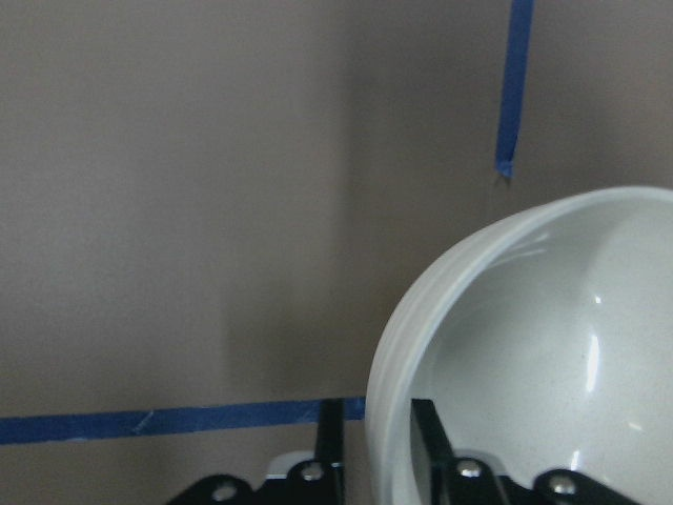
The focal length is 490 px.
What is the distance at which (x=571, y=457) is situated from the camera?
19.3 cm

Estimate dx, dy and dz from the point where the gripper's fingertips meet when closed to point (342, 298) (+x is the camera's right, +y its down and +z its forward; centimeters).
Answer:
(-1.1, -4.0, 3.2)

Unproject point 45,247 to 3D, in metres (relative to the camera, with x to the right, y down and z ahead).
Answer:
(-0.098, -0.002, 0.163)

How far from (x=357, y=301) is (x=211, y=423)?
7.2cm

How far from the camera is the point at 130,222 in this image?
0.168m

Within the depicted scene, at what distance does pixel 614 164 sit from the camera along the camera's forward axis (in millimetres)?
216

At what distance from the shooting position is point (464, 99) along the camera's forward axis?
0.633 ft

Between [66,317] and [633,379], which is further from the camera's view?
[633,379]

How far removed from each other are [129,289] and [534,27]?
18.6cm

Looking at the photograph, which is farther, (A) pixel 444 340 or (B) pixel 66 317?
(A) pixel 444 340

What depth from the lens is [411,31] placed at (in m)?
0.184

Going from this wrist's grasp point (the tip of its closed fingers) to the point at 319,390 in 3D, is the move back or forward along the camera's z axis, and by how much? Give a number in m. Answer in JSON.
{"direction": "forward", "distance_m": 0.034}

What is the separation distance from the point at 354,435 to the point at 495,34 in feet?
0.560

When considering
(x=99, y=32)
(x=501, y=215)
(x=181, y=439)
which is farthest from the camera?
(x=501, y=215)

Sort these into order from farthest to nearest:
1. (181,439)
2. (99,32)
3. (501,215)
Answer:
(501,215)
(181,439)
(99,32)

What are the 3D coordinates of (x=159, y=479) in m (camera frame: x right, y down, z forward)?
(-0.068, 0.084, 0.183)

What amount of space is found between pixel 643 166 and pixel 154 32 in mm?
210

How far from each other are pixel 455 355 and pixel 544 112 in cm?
10.7

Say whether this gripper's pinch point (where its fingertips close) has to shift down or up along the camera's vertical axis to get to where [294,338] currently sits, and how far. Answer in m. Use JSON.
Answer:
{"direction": "up", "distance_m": 0.025}

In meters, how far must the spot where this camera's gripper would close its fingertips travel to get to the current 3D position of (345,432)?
0.043

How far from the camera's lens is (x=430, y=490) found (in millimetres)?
122

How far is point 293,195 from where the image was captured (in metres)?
0.181

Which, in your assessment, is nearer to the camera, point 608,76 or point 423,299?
point 423,299

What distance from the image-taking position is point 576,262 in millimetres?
184

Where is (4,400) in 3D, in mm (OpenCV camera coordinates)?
(-114, 50, 166)

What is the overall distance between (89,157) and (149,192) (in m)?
0.022

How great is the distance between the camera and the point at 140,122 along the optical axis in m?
0.165
